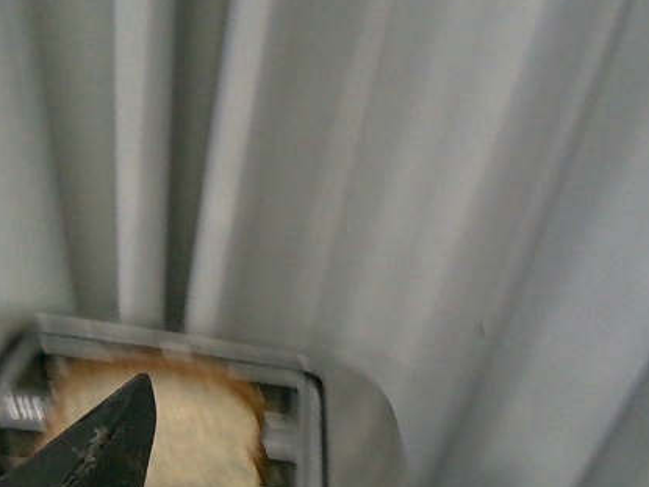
**Question:** Is the target, the bread, left or right of where the fingers are?
**Answer:** left

**Question:** How far past the fingertips, in the pointing direction, is the bread?
**Answer:** about 11.8 centimetres

**Question:** Does pointing the jaws straight at the bread require an upward or a downward shift in the gripper camera image?
**Answer:** down

